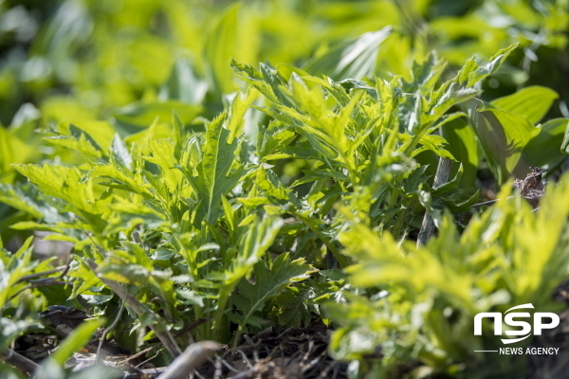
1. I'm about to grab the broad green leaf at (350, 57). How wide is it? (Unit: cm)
5.1 centimetres
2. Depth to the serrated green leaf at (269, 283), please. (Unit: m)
0.779 metres
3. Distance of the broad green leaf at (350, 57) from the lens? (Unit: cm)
108.1 centimetres
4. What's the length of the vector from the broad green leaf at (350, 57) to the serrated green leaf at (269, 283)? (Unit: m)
0.410 metres
